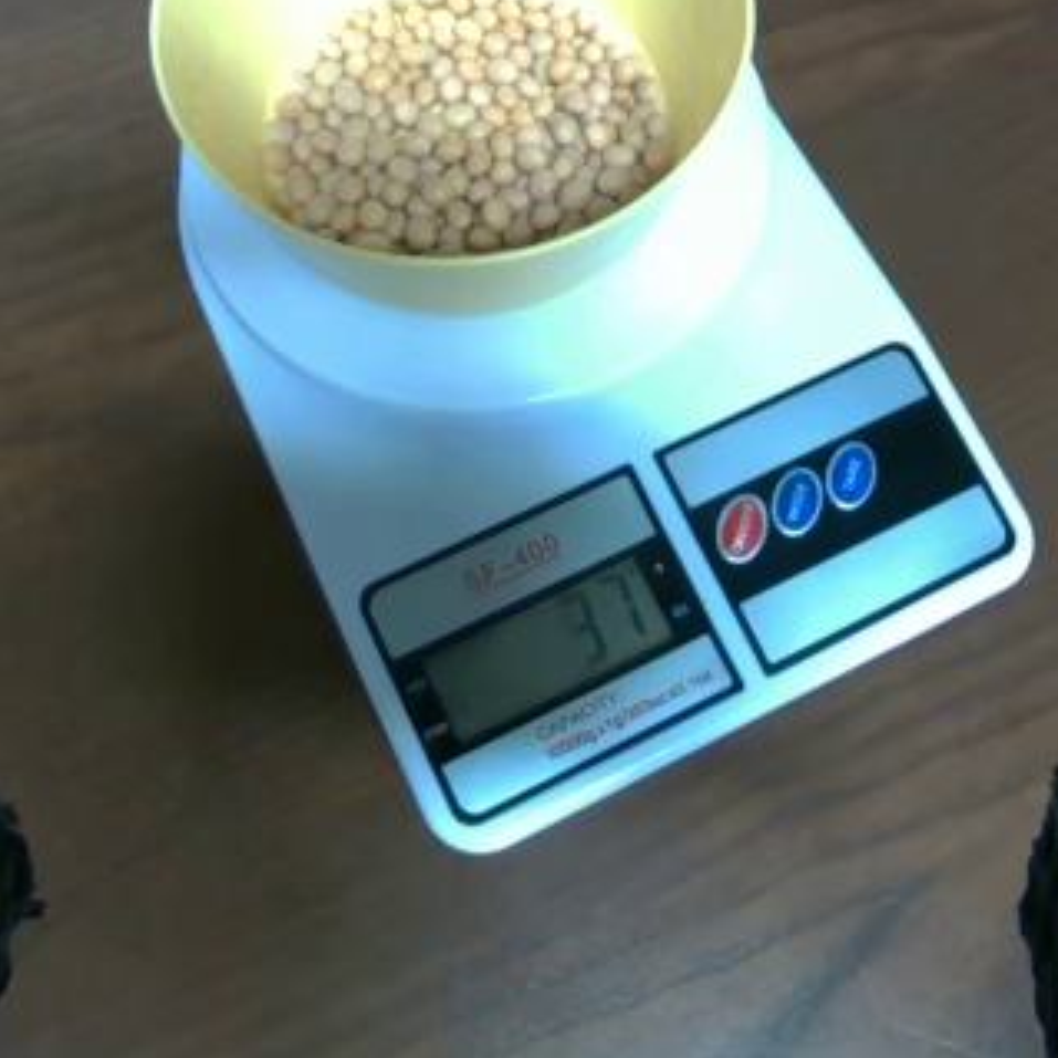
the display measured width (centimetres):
2.0
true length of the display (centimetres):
5.0
